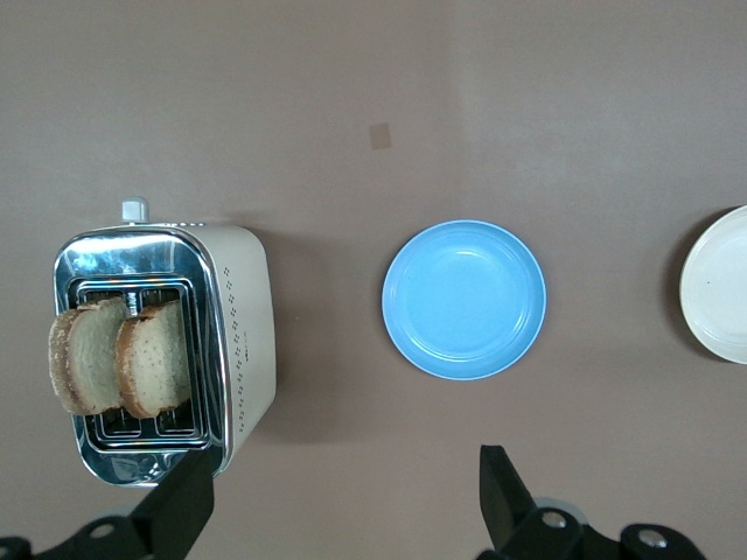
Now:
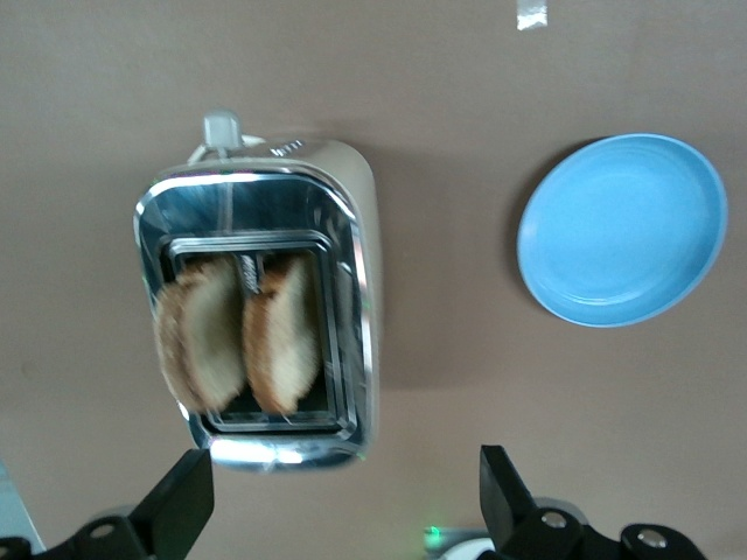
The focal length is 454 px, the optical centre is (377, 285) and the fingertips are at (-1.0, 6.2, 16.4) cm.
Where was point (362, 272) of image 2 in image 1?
[216, 306]
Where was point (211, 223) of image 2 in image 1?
[107, 267]
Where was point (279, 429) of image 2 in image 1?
[152, 443]
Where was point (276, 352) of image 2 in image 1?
[141, 362]
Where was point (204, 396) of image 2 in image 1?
[83, 397]
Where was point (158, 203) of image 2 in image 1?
[70, 253]
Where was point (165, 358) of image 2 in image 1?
[52, 363]
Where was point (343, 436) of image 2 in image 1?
[205, 450]
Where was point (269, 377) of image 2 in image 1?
[131, 380]
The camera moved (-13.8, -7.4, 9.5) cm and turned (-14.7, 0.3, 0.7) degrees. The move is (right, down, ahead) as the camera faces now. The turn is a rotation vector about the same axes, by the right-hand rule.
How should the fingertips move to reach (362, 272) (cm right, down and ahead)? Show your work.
Match in image 1: (216, 306)
Lens distortion: small
With the camera's turn undone = (216, 306) rotated by (14.7, -0.3, -0.7) degrees = (209, 190)
Disparity in x = 209 - 362 = -153 px
Pixels from centre = 209 - 377 = -168 px
Depth = (focal length * move right - pixels from centre * move ahead) / disparity = (454 * (-13.8) - (-168) * 9.5) / (-153) = (-6265.2 - (-1596)) / (-153) = -4669.2 / (-153) = 30.5 cm
Right of the camera = (x - centre x) * depth / focal length = (362 - 377) * 30.5 / 454 = -1.0 cm
Down from the camera = (y - centre y) * depth / focal length = (272 - 285) * 30.5 / 454 = -0.9 cm
From the fingertips = (right, down, depth) - fingertips = (-1.0, -0.9, 30.5) - (-1.0, 6.2, 16.4) = (0.0, -7.1, 14.1) cm
Between the fingers? no
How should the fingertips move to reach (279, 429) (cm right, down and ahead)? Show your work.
Match in image 1: (152, 443)
Lens distortion: small
With the camera's turn undone = (152, 443) rotated by (14.7, -0.3, -0.7) degrees = (162, 323)
Disparity in x = 162 - 279 = -117 px
Pixels from centre = 162 - 377 = -215 px
Depth = (focal length * move right - pixels from centre * move ahead) / disparity = (454 * (-13.8) - (-215) * 9.5) / (-117) = (-6265.2 - (-2042.5)) / (-117) = -4222.7 / (-117) = 36.1 cm
Right of the camera = (x - centre x) * depth / focal length = (279 - 377) * 36.1 / 454 = -7.8 cm
Down from the camera = (y - centre y) * depth / focal length = (429 - 285) * 36.1 / 454 = 11.5 cm
From the fingertips = (right, down, depth) - fingertips = (-7.8, 11.5, 36.1) - (-1.0, 6.2, 16.4) = (-6.8, 5.3, 19.7) cm
Between the fingers? no
